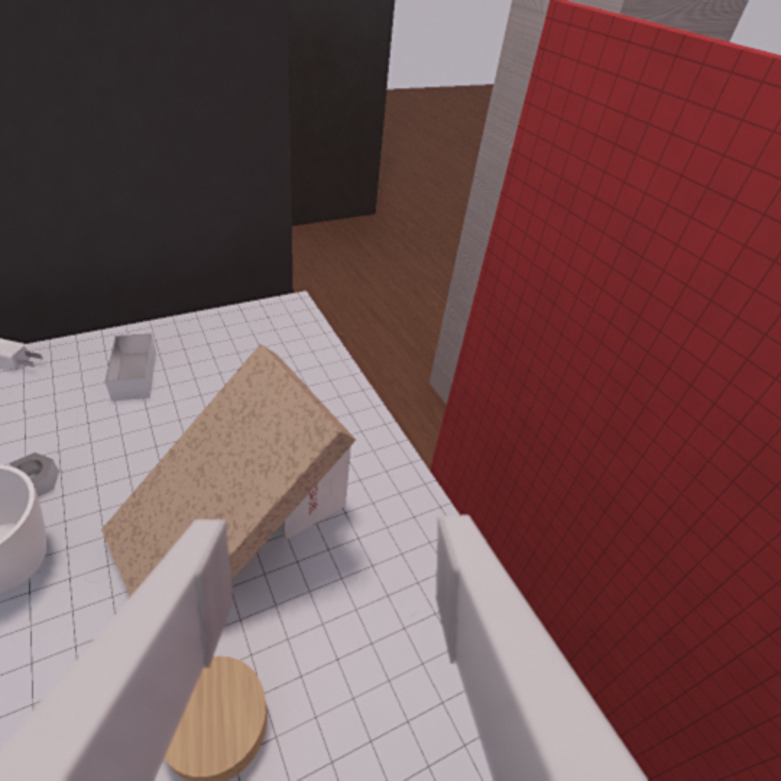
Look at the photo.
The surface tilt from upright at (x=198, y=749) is 90 degrees.
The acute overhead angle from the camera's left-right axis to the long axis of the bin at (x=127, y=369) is 77 degrees.
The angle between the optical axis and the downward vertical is 47 degrees.
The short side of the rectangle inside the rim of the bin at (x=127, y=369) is 1.3 inches.
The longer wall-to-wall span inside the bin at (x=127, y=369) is 2.7 inches.
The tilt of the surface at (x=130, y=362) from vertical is 90 degrees.
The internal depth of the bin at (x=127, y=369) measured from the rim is 0.9 inches.
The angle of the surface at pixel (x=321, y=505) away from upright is 0 degrees.
